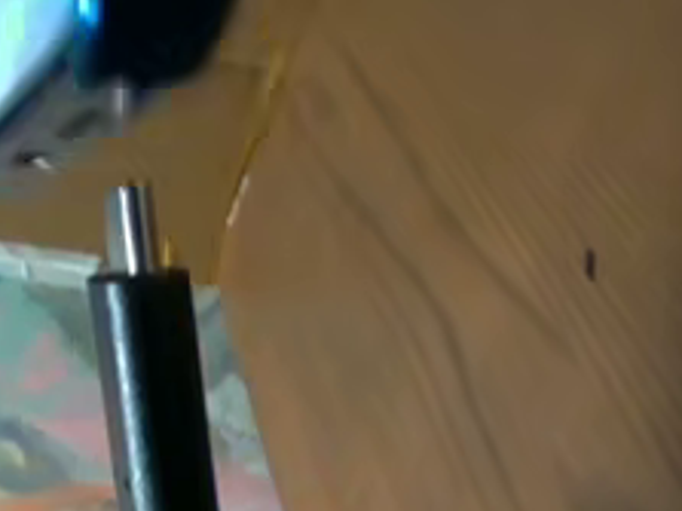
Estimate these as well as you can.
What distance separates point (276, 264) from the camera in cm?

76

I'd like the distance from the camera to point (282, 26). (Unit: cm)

80

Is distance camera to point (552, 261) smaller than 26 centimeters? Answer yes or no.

No

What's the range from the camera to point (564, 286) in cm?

45

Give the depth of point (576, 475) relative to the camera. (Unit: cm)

42

